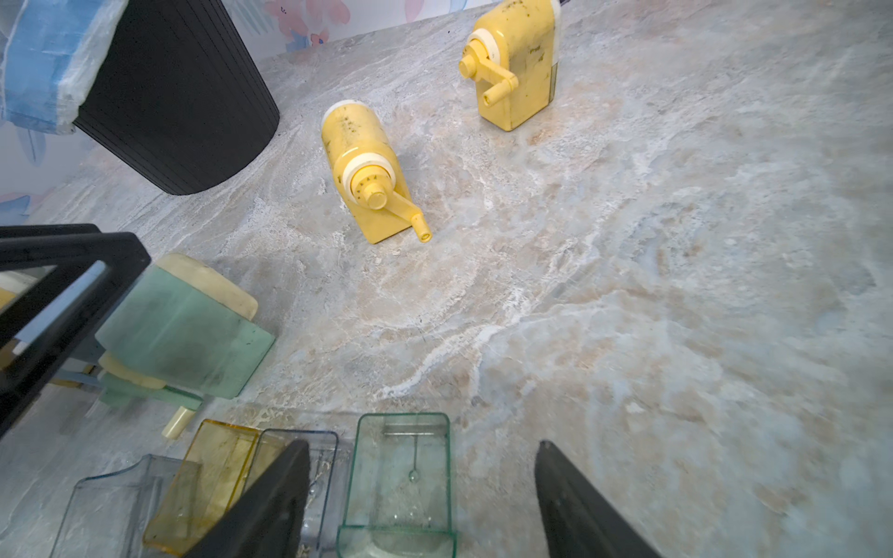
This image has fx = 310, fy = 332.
(1) how far left right up down to get on the yellow sharpener @ (370,182)
[cm] Just the number. Positive means right and up.
Solution: -3.9, 4.9
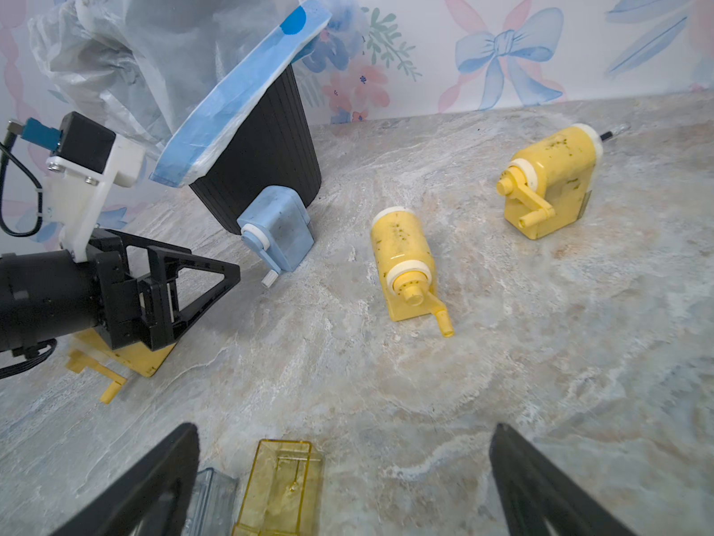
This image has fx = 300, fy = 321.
(2) how far left right up down to get on the yellow pencil sharpener @ (545,183)
[cm] Just the number. Use signs: + is right and up.
Solution: 17.0, 3.3
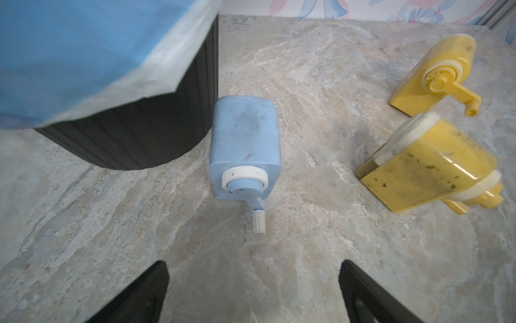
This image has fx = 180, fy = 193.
(3) how far left right up down to get on the blue pencil sharpener @ (246,153)
[cm] Just the number. Count right and up as positive.
Solution: -0.6, 3.7
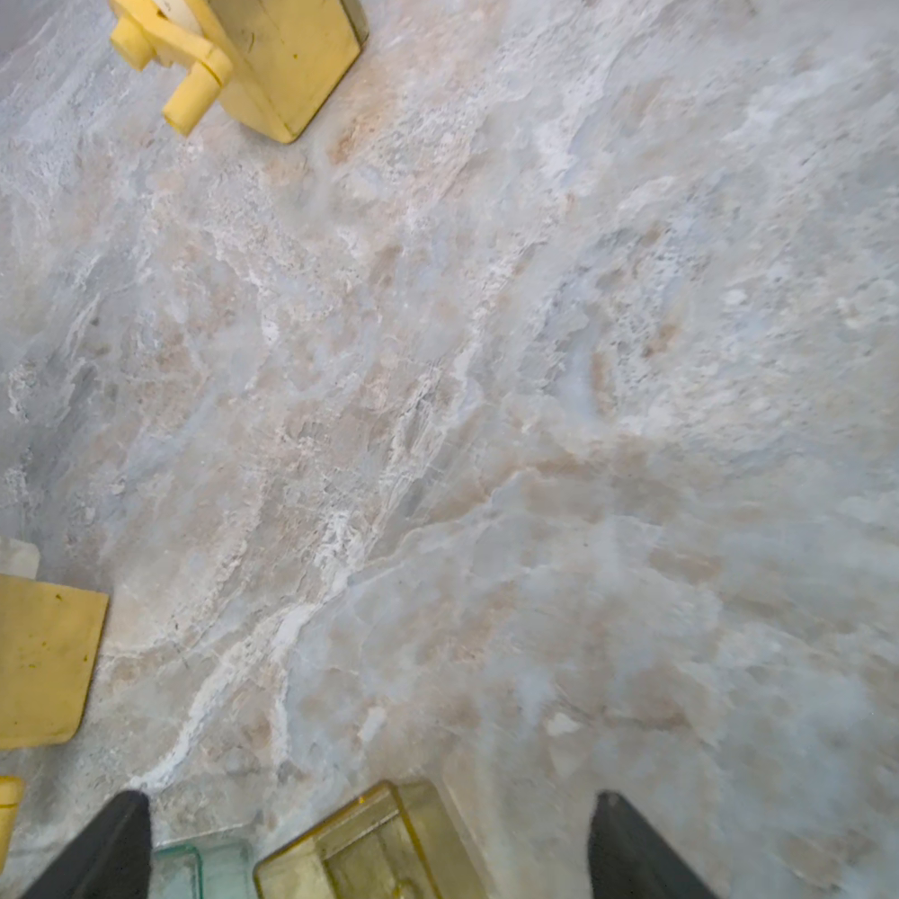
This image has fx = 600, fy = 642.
(4) how far left right up down to get on the yellow pencil sharpener @ (245,13)
[cm] Just the number. Positive means right and up.
Solution: -5.0, 13.1
